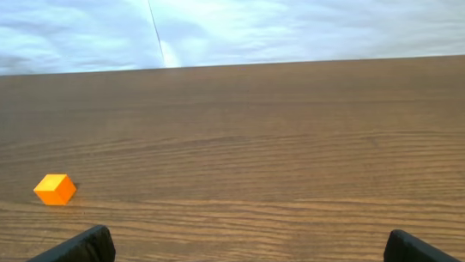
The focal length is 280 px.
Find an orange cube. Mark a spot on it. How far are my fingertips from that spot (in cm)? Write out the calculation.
Where the fingertips would meet: at (249, 243), depth ≈ 9.9 cm
Orange cube: at (56, 189), depth ≈ 32.1 cm
Ahead = object depth - fingertip depth = 32.1 - 9.9 = 22.2 cm
Right of the fingertips ≈ -22.2 cm
Down from the fingertips ≈ 0.6 cm
Distance = sqrt(ahead^2 + right^2 + down^2) = sqrt(22.2^2 + (-22.2)^2 + 0.6^2) = 31.4 cm
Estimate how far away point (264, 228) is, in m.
0.29
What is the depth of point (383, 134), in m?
0.39
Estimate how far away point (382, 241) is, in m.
0.27
